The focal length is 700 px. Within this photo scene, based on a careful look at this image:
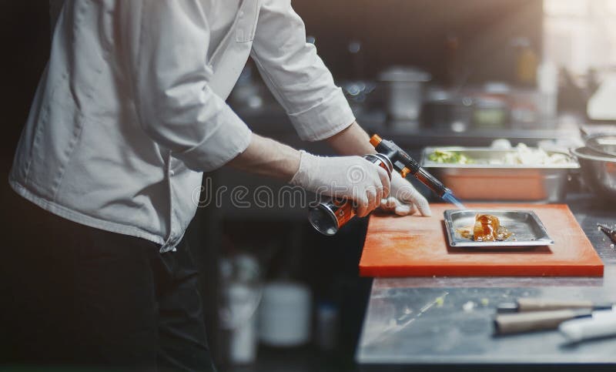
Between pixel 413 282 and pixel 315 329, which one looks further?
pixel 315 329

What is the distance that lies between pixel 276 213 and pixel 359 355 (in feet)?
6.68

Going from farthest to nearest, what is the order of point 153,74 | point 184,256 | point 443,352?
point 184,256
point 153,74
point 443,352

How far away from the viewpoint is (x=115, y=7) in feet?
3.88

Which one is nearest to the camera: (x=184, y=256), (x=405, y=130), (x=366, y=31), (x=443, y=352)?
(x=443, y=352)

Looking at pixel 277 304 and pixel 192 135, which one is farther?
pixel 277 304

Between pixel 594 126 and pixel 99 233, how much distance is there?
2.30 metres

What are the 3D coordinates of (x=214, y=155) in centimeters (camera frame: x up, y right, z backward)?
(5, -16, -123)

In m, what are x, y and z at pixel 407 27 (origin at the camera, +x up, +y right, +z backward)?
(0.77, 0.48, -3.42)

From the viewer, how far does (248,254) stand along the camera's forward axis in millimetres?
3154

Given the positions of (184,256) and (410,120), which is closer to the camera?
(184,256)

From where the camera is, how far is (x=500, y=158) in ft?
6.13

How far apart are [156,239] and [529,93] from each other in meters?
2.25

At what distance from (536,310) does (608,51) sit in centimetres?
300

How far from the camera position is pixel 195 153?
122cm

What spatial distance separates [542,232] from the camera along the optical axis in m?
1.36

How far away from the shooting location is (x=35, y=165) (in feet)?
4.18

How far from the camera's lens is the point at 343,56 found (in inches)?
135

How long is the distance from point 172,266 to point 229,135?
1.31ft

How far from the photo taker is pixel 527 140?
277 cm

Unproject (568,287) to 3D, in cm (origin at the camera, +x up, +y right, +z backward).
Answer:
(-17, 43, -117)

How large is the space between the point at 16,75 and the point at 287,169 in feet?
2.15

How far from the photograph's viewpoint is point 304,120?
1.67 m
